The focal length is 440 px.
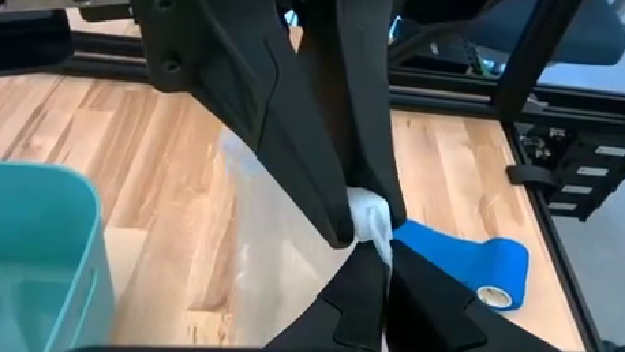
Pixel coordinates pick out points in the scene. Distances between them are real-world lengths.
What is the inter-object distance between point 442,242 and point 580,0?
12.18 inches

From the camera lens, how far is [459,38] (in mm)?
688

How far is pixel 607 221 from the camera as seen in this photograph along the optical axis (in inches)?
55.41

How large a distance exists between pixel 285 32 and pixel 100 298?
287mm

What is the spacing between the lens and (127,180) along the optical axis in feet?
1.54

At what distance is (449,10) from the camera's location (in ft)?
0.59

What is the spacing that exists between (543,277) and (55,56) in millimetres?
451

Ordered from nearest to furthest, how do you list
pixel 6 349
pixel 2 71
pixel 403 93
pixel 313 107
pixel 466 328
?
pixel 466 328 → pixel 313 107 → pixel 2 71 → pixel 6 349 → pixel 403 93

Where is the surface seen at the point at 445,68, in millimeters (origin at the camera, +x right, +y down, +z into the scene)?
(197, -158, 646)

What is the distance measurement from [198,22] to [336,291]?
0.242ft

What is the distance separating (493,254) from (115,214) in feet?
1.20

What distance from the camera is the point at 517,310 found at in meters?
0.41

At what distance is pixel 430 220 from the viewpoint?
1.548 ft

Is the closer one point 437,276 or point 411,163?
point 437,276

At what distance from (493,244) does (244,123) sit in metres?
0.36

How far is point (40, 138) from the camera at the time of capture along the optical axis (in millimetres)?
499

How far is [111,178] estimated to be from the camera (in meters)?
0.47

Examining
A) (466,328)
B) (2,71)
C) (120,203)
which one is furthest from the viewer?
(120,203)

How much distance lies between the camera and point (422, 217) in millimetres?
474

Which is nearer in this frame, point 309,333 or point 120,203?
point 309,333

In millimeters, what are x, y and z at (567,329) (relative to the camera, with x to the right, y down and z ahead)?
(237, 143, 396)

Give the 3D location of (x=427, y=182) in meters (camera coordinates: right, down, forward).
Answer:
(0.135, 0.007, 0.510)
